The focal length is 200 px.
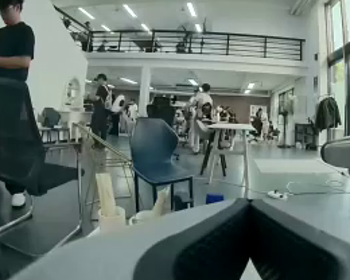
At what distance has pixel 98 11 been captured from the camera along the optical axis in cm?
617.5

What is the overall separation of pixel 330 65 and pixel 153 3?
5.668m

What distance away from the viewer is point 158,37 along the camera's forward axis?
622.3 centimetres

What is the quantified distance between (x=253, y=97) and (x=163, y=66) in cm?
310.2

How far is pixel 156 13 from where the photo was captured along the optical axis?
19.542 ft

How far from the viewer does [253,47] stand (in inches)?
215.26

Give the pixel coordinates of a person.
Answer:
(11,43)

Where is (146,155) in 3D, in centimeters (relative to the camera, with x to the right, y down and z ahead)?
(-24.4, 13.1, 179.2)

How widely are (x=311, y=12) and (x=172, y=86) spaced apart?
199.52 inches

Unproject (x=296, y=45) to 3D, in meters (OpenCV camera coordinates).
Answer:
(3.687, -2.947, 5.036)

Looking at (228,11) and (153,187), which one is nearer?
(153,187)

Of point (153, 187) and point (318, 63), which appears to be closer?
point (153, 187)

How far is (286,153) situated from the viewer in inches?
173.83

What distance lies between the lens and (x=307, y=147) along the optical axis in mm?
4718

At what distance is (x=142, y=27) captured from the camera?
6312mm

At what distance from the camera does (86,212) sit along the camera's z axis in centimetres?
181.0

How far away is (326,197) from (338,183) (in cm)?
59.5

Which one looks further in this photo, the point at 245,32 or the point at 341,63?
the point at 245,32
